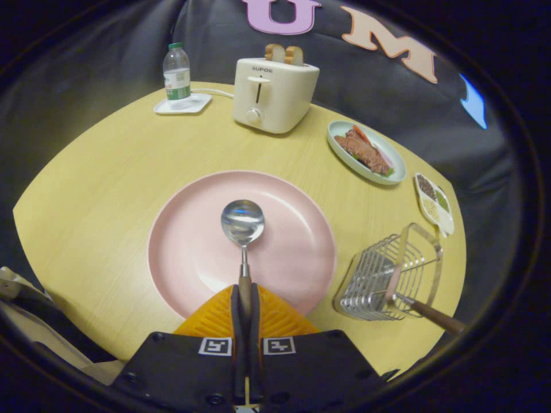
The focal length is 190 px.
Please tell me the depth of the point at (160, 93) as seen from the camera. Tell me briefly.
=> 43.3 cm, roughly.
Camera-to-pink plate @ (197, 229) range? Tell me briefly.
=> 20.4 cm or so.
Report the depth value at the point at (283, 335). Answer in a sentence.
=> That's 7.4 cm.
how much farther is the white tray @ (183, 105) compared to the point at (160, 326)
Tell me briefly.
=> 22.3 cm farther.
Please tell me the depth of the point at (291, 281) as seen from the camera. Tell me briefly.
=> About 19.2 cm.
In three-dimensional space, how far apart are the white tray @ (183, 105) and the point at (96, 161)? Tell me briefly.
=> roughly 25.8 cm
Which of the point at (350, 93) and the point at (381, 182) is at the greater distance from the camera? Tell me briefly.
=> The point at (350, 93), I'd say.
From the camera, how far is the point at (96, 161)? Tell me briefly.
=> 23.8 cm or so.
